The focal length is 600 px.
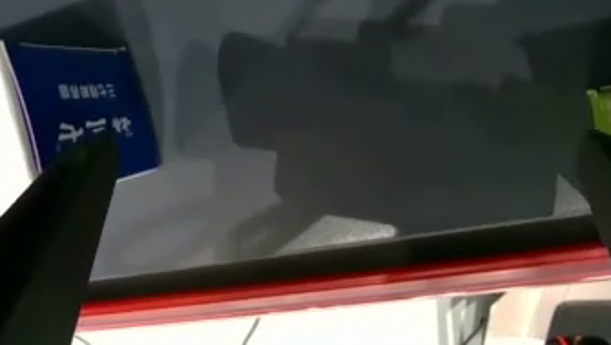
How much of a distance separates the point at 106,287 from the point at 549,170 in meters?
0.151

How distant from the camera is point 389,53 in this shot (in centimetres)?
17.3

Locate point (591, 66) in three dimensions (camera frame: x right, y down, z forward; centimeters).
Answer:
(7.6, -2.8, 15.7)

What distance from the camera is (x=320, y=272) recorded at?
0.190 meters

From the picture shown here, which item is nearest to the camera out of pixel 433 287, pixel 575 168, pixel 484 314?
pixel 575 168

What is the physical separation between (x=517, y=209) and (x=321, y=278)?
0.063 m

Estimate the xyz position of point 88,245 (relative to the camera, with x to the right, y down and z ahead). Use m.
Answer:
(-0.043, 0.015, 0.120)

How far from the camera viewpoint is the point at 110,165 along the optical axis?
0.443 ft

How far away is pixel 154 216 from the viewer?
200 millimetres

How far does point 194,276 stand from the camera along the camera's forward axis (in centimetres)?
20.0

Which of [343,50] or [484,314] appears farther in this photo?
[484,314]

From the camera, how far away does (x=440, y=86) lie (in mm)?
170

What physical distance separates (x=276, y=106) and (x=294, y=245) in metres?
0.044

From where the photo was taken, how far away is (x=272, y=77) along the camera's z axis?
0.184m

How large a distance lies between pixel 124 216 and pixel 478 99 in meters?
0.121

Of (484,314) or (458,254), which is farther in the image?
(484,314)

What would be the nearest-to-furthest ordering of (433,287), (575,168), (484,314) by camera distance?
(575,168) < (433,287) < (484,314)

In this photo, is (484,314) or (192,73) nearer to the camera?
(192,73)

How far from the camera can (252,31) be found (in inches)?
7.23

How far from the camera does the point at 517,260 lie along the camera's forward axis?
173 millimetres

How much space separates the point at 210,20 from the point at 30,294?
11.7 centimetres

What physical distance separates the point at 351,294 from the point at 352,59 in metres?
0.073

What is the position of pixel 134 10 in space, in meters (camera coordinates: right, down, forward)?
(-0.055, -0.052, 0.194)
